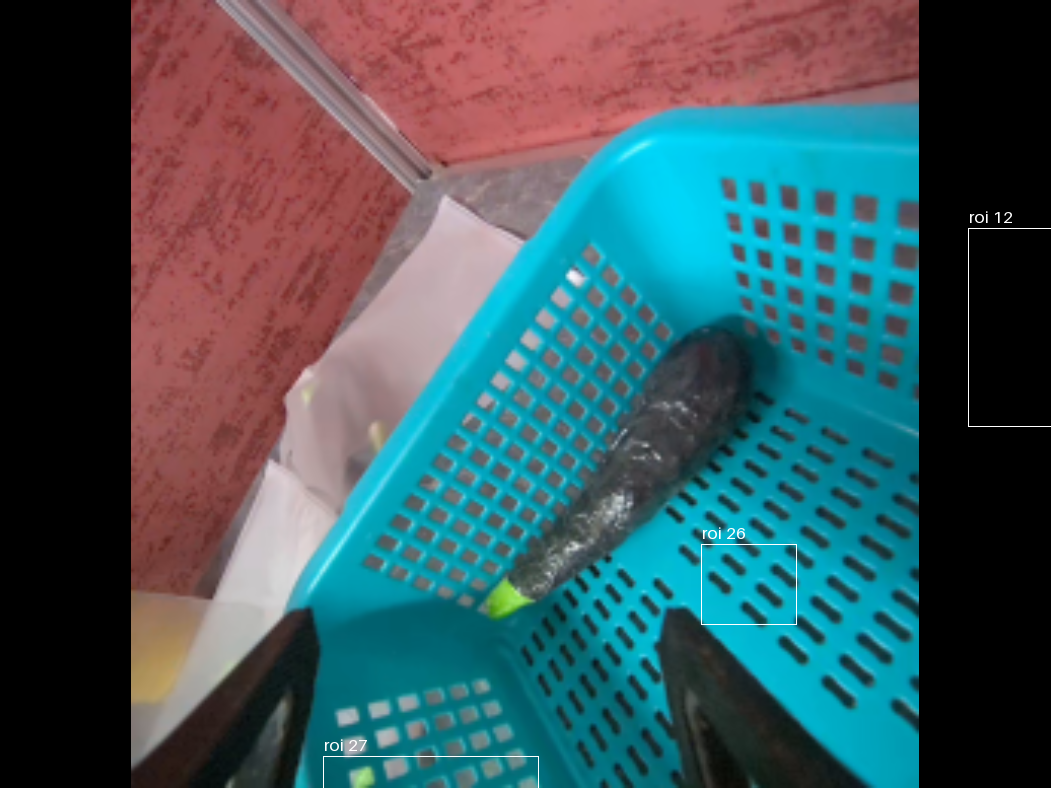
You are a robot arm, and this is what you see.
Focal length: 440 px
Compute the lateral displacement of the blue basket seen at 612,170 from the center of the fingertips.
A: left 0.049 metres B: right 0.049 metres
B
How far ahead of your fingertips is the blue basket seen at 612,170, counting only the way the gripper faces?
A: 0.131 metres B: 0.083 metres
A
